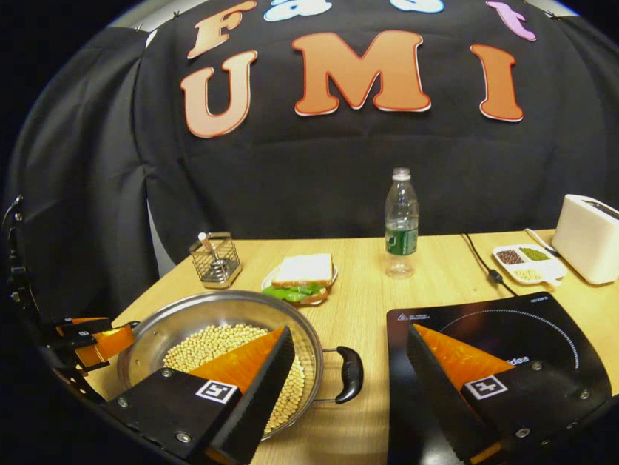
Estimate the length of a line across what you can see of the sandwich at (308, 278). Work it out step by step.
Real size ≈ 11.2 cm
Edge pixels: (271, 282), (333, 277)
Size in pixels = √((333 - 271)² + (282 - 277)²) = 62 px
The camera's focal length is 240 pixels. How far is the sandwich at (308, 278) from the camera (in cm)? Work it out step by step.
Depth = focal length · real size / size in pixels = 240 · 11.2 / 62 = 43.4 cm
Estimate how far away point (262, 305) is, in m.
0.299
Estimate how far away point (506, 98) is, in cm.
45.9
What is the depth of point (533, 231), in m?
0.576
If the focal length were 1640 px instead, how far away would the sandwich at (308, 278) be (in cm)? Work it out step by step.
Depth = focal length · real size / size in pixels = 1640 · 11.2 / 62 = 296.3 cm
